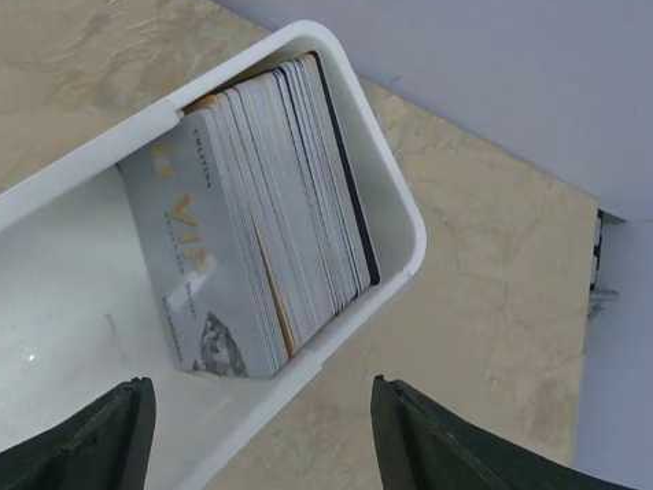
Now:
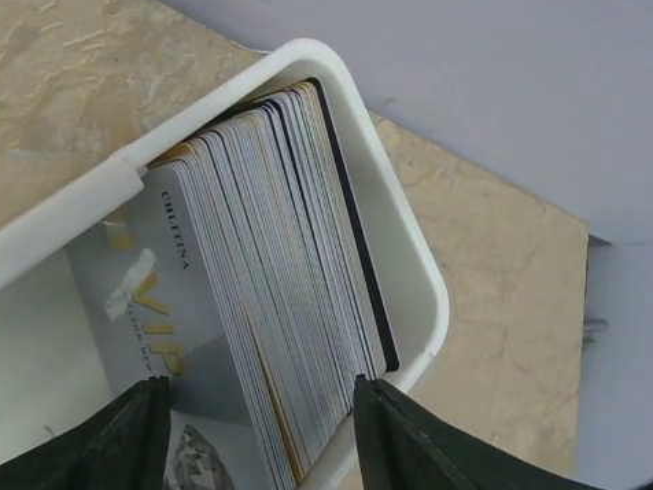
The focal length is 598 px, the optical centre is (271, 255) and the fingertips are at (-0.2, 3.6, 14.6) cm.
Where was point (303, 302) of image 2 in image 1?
[300, 220]
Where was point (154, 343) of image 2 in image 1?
[185, 250]
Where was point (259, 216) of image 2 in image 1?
[267, 152]
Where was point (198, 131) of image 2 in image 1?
[220, 86]
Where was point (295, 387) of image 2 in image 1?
[291, 284]
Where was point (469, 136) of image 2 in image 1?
[470, 110]
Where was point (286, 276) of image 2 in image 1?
[286, 199]
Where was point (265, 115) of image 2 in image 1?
[273, 78]
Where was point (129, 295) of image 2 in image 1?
[169, 214]
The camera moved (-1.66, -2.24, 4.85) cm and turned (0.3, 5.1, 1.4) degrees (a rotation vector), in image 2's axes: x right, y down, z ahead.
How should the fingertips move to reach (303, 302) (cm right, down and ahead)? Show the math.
Same point in image 1: (300, 220)
Lens distortion: small
With the camera's turn undone = (300, 220) rotated by (-0.3, -5.1, -1.4) degrees = (246, 223)
Disparity in y = 223 − 302 = -79 px
Pixels from centre = 223 − 255 = -32 px
Depth = (focal length × move down − pixels from centre × move ahead) / disparity = (598 × (-2.24) − (-32) × 4.85) / (-79) = (-1339.52 − (-155.2)) / (-79) = -1184.32 / (-79) = 15.0 cm
Right of the camera = (x − centre x) × depth / focal length = (303 − 271) × 15.0 / 598 = 0.8 cm
Down from the camera = (y − centre y) × depth / focal length = (302 − 255) × 15.0 / 598 = 1.2 cm
Offset = (right, down, depth) − fingertips = (0.8, 1.2, 15.0) − (-0.2, 3.6, 14.6) = (1.0, -2.4, 0.4) cm
Between the fingers? no
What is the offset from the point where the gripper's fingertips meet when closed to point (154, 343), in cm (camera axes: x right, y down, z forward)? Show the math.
Same point in image 1: (185, 250)
Lens distortion: small
With the camera's turn undone = (185, 250) rotated by (-0.3, -5.1, -1.4) degrees = (130, 256)
Disparity in y = 256 − 343 = -87 px
Pixels from centre = 256 − 255 = 1 px
Depth = (focal length × move down − pixels from centre × move ahead) / disparity = (598 × (-2.24) − 1 × 4.85) / (-87) = (-1339.52 − 4.85) / (-87) = -1344.37 / (-87) = 15.5 cm
Right of the camera = (x − centre x) × depth / focal length = (154 − 271) × 15.5 / 598 = -3.0 cm
Down from the camera = (y − centre y) × depth / focal length = (343 − 255) × 15.5 / 598 = 2.3 cm
Offset = (right, down, depth) − fingertips = (-3.0, 2.3, 15.5) − (-0.2, 3.6, 14.6) = (-2.8, -1.3, 0.9) cm
Between the fingers? maybe
